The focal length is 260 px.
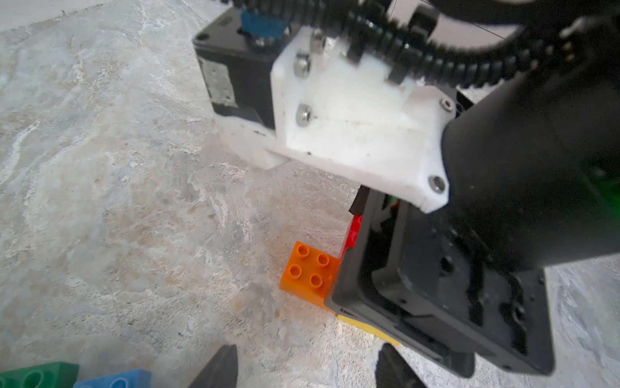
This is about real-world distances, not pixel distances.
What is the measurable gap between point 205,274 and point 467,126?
0.180 metres

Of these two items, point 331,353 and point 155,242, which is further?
point 155,242

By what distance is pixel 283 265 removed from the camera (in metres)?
0.203

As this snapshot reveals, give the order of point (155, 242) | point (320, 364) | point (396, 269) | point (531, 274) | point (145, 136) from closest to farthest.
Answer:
point (396, 269)
point (531, 274)
point (320, 364)
point (155, 242)
point (145, 136)

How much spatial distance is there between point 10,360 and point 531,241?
26.0 cm

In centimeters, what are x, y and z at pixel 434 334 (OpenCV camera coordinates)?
(4.3, 4.5, 8.9)

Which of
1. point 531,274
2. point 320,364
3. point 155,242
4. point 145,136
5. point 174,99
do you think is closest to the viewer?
point 531,274

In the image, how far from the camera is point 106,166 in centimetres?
22.6

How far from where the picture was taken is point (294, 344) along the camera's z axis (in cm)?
17.3

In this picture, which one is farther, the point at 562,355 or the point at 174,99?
the point at 174,99

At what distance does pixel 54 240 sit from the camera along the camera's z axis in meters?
0.185

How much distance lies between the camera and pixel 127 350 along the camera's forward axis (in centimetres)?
15.7

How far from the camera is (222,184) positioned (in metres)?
0.235

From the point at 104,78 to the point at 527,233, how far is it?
0.375 m

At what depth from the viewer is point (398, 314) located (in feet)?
0.290

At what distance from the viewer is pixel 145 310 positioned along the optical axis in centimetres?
17.1

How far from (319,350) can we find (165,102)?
0.268 meters

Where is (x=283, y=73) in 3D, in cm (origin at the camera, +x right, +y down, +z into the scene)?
(-0.8, -3.2, 7.6)

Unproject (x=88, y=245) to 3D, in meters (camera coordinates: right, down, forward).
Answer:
(-0.161, 0.035, 0.188)

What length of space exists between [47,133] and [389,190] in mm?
304

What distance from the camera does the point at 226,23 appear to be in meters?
0.086

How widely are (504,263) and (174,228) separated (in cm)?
20.8
